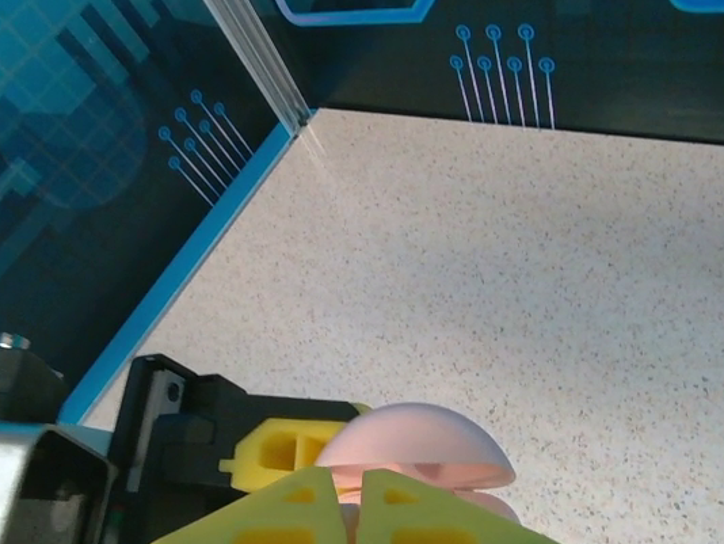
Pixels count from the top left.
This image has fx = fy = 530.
Of pixel (340, 168) and pixel (286, 524), the one sitting further away is pixel (340, 168).
As the crow flies, pixel (354, 109) to pixel (340, 168) is 4.9 inches.
Checking pixel (464, 284) against pixel (110, 334), the farther from the camera turns out to be pixel (110, 334).
The distance between the lens and pixel (359, 293) is 24.2 inches.
A string stretched from pixel (464, 284) to pixel (42, 61) would measure 21.3 inches.
Measured from the camera, pixel (354, 109) is 32.4 inches away.
Pixel (42, 61) appears at a camera distance of 23.8 inches.
